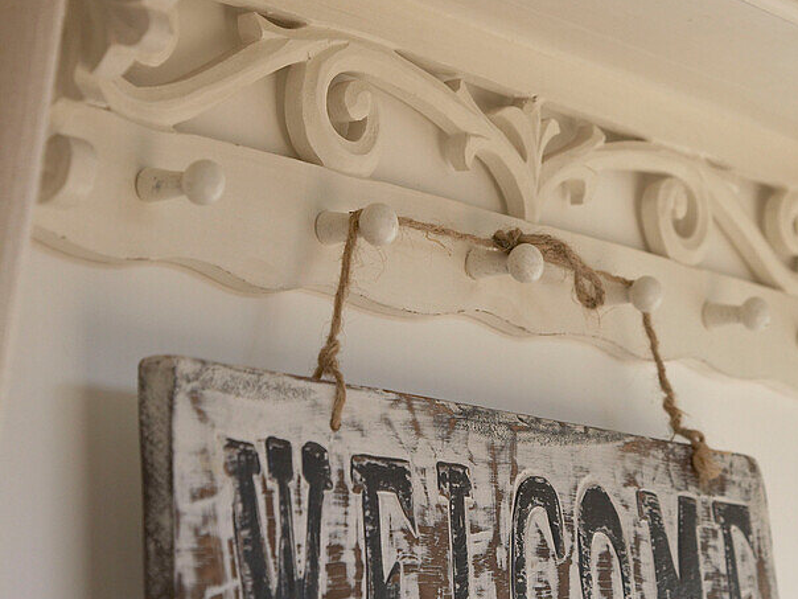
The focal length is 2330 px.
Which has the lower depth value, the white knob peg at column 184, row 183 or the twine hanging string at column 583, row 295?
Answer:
the white knob peg
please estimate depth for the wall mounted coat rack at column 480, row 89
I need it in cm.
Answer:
137.0 cm
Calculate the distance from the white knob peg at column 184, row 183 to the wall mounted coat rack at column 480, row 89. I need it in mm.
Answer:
270 mm
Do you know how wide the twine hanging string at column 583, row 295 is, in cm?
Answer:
19.5 cm
